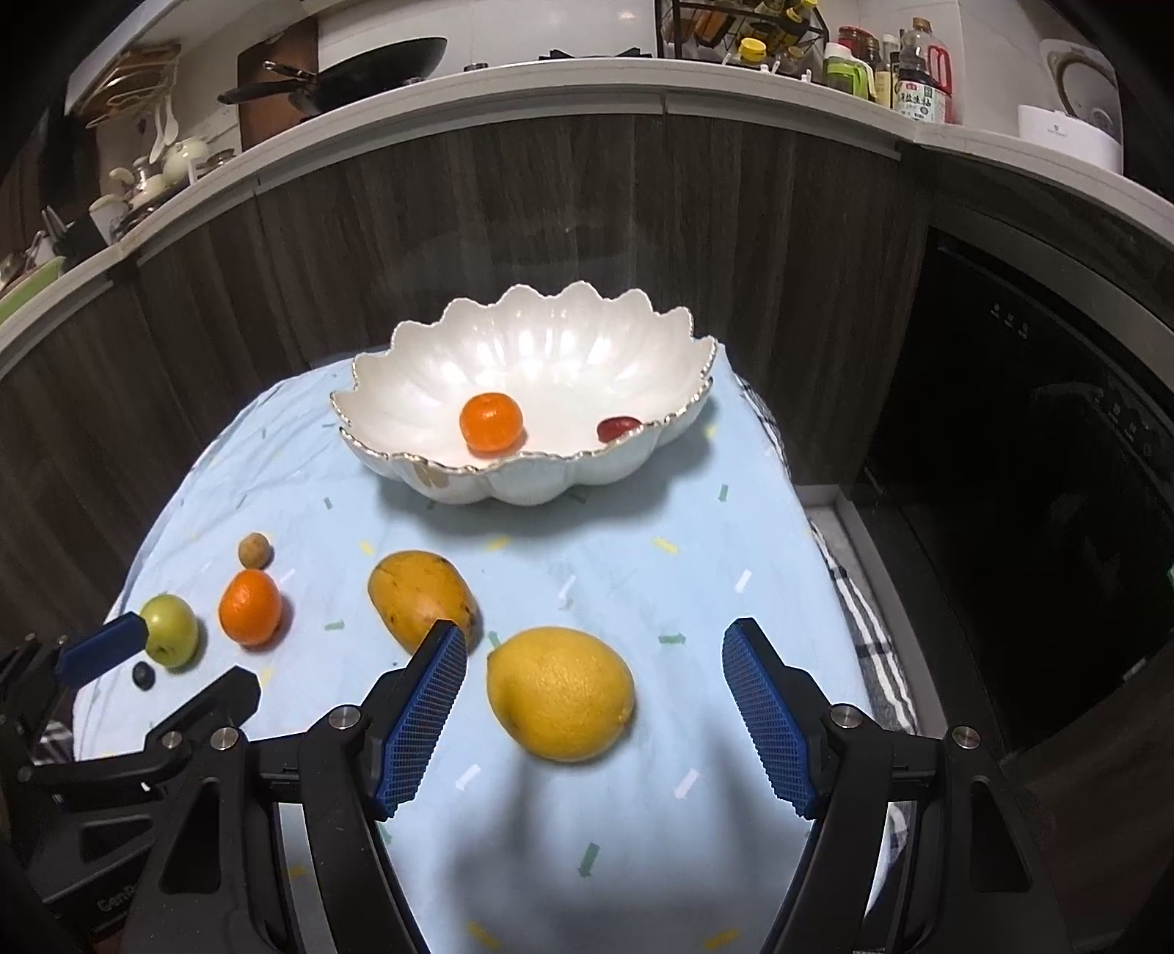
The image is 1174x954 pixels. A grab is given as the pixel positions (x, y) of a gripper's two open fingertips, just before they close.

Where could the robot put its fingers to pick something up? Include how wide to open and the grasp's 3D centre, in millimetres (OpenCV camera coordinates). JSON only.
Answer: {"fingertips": [[475, 732], [652, 672]], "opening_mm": 80, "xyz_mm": [-12, 83, 176]}

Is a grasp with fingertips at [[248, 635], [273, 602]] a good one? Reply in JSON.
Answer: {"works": false, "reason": "too_narrow"}

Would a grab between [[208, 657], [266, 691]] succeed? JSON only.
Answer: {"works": false, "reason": "misses"}

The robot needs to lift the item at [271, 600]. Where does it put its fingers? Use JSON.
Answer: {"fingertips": [[228, 658], [293, 579]]}

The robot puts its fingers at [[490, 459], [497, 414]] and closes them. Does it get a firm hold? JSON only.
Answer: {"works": true}

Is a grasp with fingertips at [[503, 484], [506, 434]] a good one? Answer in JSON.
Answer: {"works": false, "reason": "finger_hits_object"}

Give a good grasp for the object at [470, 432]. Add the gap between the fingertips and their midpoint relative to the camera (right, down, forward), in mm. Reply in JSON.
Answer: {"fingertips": [[442, 434], [552, 429]], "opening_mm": 85, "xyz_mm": [-71, -54, 323]}

